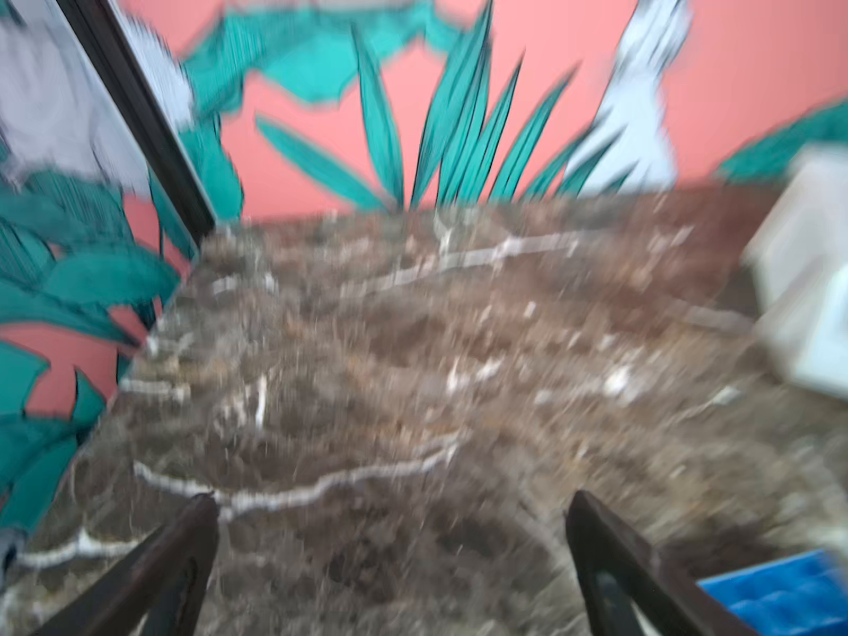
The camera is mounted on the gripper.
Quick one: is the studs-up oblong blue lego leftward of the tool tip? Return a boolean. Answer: False
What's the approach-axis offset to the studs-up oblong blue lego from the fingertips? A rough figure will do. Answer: About 19 millimeters.
